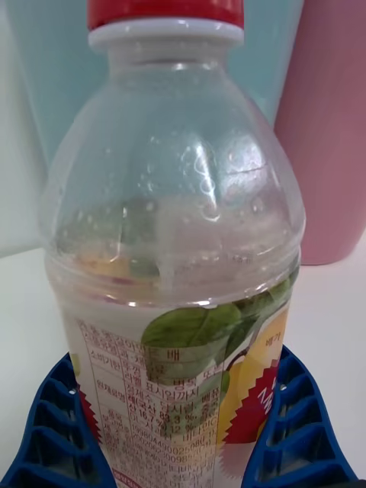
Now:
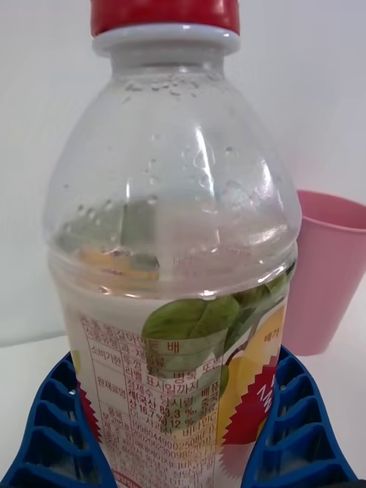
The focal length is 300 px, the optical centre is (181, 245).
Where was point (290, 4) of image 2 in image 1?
out of view
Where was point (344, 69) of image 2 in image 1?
out of view
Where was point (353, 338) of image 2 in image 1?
out of view
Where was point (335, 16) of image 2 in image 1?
out of view
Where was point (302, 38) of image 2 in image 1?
out of view
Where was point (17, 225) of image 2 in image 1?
out of view
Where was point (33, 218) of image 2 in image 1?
out of view
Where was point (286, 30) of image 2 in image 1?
out of view
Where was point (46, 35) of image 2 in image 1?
out of view
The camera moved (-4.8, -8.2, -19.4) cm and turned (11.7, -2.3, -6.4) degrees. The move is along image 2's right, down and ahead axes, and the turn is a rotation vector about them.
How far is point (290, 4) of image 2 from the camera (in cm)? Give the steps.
Same point in image 1: out of view, so can't triangulate
Estimated depth ≈ 36.9 cm
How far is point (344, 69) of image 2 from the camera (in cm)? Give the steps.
Same point in image 1: out of view, so can't triangulate
Estimated depth ≈ 44.3 cm
